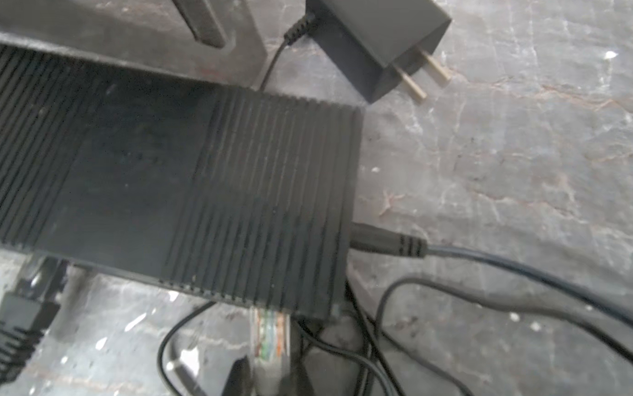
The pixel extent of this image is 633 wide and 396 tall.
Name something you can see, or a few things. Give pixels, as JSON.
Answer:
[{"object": "clear plug", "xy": [268, 337]}]

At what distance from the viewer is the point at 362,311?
116 mm

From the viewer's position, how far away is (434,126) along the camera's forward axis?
0.15m

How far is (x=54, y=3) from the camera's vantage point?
0.06m

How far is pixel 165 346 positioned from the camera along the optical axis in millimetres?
102

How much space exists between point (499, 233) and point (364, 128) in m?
0.07

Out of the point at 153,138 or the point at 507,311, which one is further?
the point at 507,311

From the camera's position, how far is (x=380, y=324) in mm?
116

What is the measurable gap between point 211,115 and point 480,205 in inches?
4.37

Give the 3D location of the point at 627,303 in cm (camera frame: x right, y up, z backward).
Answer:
(11.3, -3.6, -13.3)

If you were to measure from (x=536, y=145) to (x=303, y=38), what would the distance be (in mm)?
113

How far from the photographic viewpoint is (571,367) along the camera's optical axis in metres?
0.12

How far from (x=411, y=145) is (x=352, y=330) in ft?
0.25

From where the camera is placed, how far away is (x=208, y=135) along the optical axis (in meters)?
0.10

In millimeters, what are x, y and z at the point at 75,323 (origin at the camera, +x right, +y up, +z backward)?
(-87, -42, -100)

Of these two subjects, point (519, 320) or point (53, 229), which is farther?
point (519, 320)

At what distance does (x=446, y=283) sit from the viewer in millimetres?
125

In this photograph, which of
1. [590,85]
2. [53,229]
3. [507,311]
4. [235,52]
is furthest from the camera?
[590,85]
